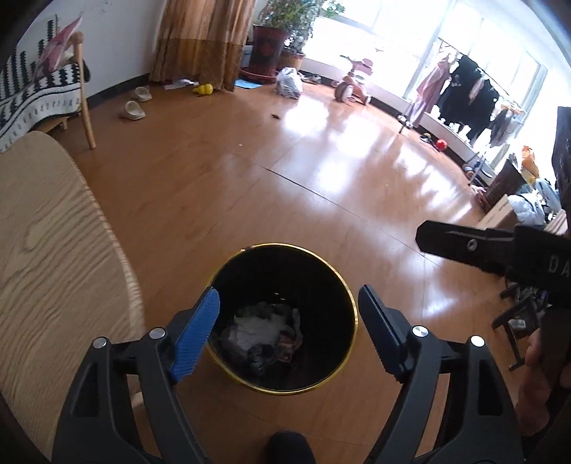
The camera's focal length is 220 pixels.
### Check: pixel x=201, y=245 nearer than 13 inches to camera? (yes/no)
no

### Guess how far pixel x=326, y=164 is from the lens. Round it. Use a full sentence.
The z-distance from the camera to pixel x=326, y=164 is 42 inches.

### depth from camera for pixel x=357, y=396
Round it. Use a full sentence.
Seen from the camera, pixel x=357, y=396 lies at a depth of 18 inches.

### In this image, which is closer: pixel x=422, y=345 or pixel x=126, y=202? Use a full sentence.
Pixel x=422, y=345 and pixel x=126, y=202 differ in depth, and the closer of them is pixel x=422, y=345.

